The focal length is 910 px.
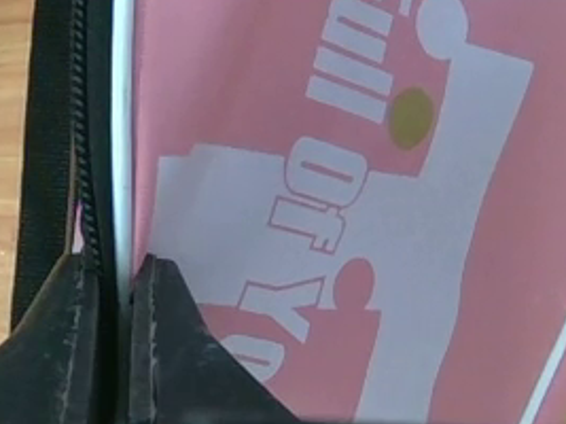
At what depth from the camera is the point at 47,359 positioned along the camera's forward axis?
0.315ft

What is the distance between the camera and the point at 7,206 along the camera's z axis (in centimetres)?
36.3

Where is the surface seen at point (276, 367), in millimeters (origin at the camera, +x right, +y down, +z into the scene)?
(-2, 26, 157)

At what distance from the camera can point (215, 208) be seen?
135 millimetres

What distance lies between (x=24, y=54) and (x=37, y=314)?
27.5 centimetres

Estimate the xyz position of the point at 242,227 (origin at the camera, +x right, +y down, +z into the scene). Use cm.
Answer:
(-0.7, 0.2, 14.1)

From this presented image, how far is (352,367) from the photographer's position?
171 millimetres

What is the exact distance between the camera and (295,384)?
0.162m

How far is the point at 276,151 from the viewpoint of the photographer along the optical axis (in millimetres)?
142

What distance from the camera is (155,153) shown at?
0.124m

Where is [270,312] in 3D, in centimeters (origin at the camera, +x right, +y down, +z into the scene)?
(-0.3, 1.6, 15.1)

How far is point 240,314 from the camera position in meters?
0.147

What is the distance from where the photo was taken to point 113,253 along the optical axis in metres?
0.122
